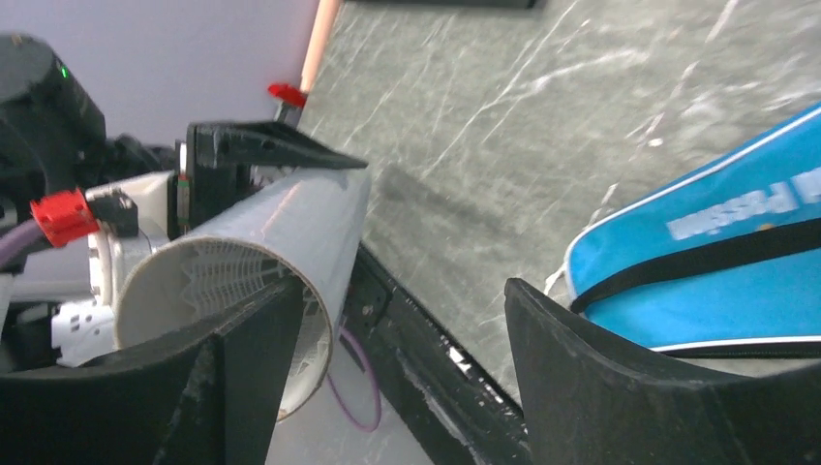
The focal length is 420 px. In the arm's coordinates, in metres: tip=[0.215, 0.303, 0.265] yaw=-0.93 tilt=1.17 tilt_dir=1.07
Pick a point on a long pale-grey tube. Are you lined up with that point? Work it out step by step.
Long pale-grey tube: at (288, 232)
Going straight down, the gripper lands at: (627, 283)
Error right in the picture ≈ -0.029 m
Error up in the picture ≈ 0.018 m
Picture right, in the arm's axes = (cos(yaw), sin(yaw)) = (cos(-0.93), sin(-0.93)) = (0.598, -0.802)
Picture up, in the arm's axes = (-sin(yaw), cos(yaw)) = (0.802, 0.598)
Move = error right · picture right + error up · picture up = -0.029 · (0.598, -0.802) + 0.018 · (0.802, 0.598) = (-0.003, 0.034) m
New position = tip + move = (0.215, 0.303) + (-0.003, 0.034) = (0.212, 0.337) m
Distance to move = √((-0.003)² + 0.034²) = 0.034 m
Lined up (within 0.02 m)? 0.034 ≥ 0.02, so no
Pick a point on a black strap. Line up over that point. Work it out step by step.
Black strap: at (788, 239)
Going straight down, the gripper lands at: (627, 283)
Error right in the picture ≈ 0.092 m
Error up in the picture ≈ 0.026 m
Picture right, in the arm's axes = (cos(yaw), sin(yaw)) = (cos(-0.93), sin(-0.93)) = (0.598, -0.802)
Picture up, in the arm's axes = (-sin(yaw), cos(yaw)) = (0.802, 0.598)
Move = error right · picture right + error up · picture up = 0.092 · (0.598, -0.802) + 0.026 · (0.802, 0.598) = (0.076, -0.058) m
New position = tip + move = (0.215, 0.303) + (0.076, -0.058) = (0.291, 0.245) m
Distance to move = √(0.076² + (-0.058)²) = 0.096 m
Lined up before the move (within 0.02 m)? 0.096 ≥ 0.02, so no
